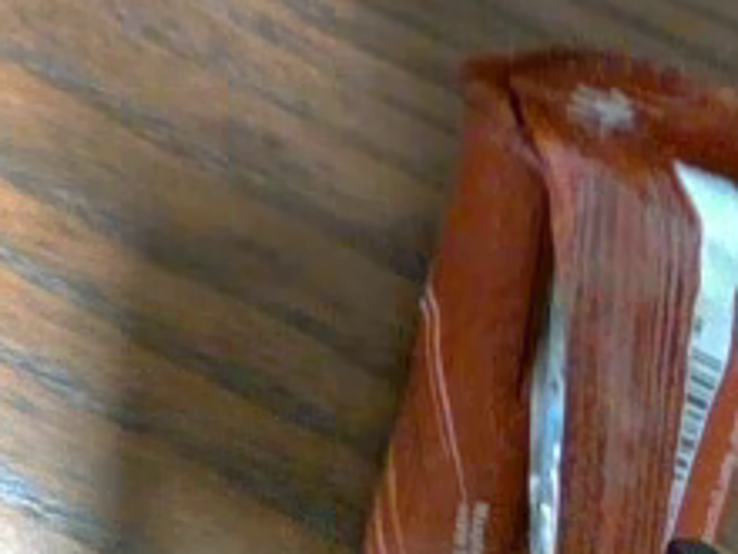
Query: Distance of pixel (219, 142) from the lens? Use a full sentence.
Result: From the viewpoint of this photo, pixel (219, 142) is 13.5 centimeters away.
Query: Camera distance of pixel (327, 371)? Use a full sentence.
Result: The picture puts pixel (327, 371) at a depth of 13.4 centimeters.
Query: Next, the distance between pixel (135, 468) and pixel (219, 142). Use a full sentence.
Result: Measured point to point, pixel (135, 468) and pixel (219, 142) are 4.1 centimeters apart.
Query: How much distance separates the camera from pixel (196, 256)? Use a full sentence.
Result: The distance between the lens and pixel (196, 256) is 13.3 centimeters.
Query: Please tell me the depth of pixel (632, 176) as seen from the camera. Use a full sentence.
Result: Seen from the camera, pixel (632, 176) lies at a depth of 12.1 centimeters.
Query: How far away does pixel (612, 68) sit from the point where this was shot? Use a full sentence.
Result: From the lens, pixel (612, 68) is about 14.1 centimeters away.
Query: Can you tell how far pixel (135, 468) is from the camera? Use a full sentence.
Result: The depth at pixel (135, 468) is 13.0 centimeters.
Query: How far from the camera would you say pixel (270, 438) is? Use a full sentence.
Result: The range from the camera to pixel (270, 438) is 13.3 centimeters.
